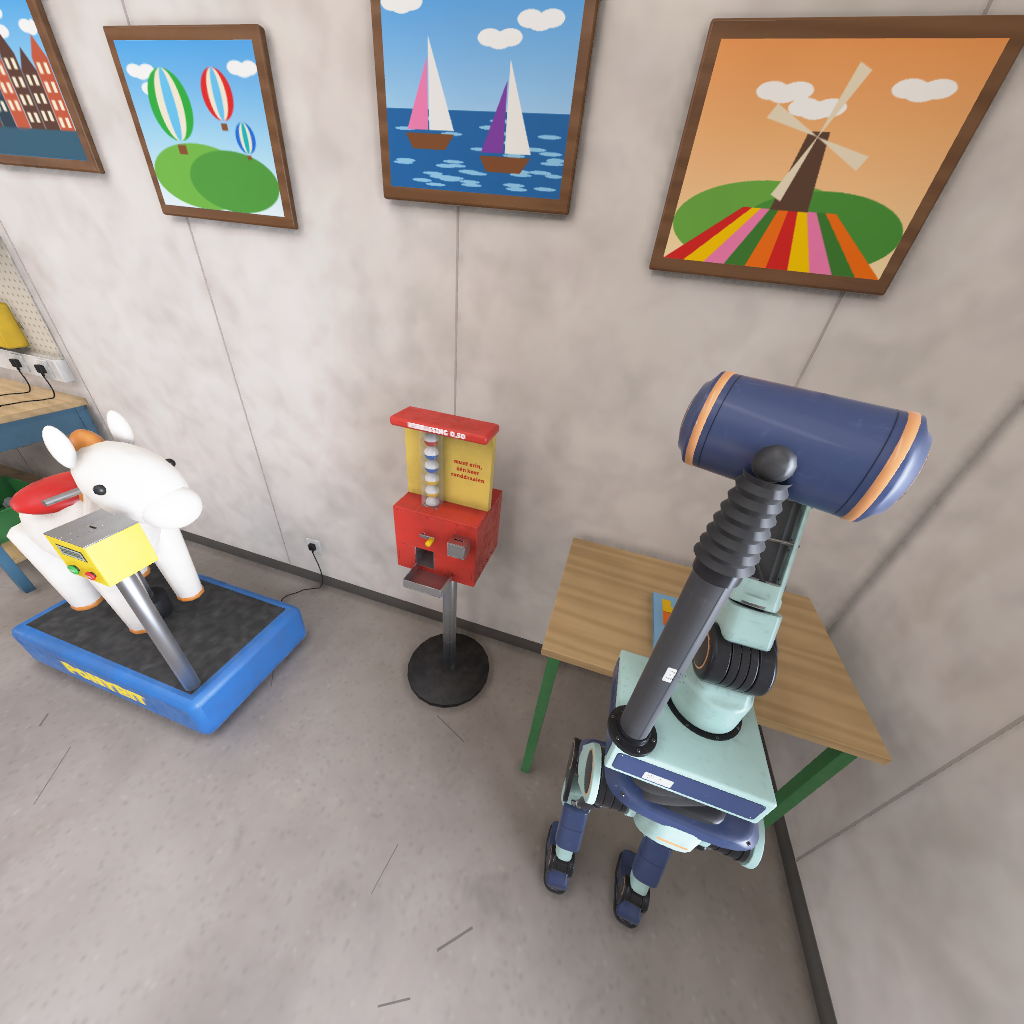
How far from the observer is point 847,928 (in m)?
1.060

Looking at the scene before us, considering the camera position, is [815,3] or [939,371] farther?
[939,371]

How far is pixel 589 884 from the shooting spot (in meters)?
1.262

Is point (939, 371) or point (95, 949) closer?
point (939, 371)

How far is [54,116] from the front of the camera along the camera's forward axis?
1278mm

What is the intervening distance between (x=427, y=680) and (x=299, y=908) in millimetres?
796

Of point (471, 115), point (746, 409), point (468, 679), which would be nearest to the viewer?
point (746, 409)

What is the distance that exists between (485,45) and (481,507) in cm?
115.5

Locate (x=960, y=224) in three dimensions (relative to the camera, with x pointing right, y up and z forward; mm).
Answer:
(996, 638, 834)

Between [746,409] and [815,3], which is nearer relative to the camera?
[746,409]

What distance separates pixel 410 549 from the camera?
1.328m

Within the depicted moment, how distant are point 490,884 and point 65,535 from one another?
1.637m

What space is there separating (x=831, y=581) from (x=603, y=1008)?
57.80 inches

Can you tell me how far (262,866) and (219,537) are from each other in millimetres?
1797

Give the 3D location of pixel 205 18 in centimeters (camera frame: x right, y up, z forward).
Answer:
(-85.0, 136.9, 104.2)

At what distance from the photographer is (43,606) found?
1939mm

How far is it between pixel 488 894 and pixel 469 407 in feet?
5.389

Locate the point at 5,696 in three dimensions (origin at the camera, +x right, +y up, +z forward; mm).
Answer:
(-2113, -770, 1567)

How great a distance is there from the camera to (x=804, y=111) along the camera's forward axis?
80.2cm

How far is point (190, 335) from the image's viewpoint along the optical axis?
1.609m

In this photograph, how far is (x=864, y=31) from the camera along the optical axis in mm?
731

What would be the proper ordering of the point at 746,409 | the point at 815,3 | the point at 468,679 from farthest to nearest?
1. the point at 468,679
2. the point at 815,3
3. the point at 746,409

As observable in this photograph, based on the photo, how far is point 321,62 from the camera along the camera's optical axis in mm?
1017
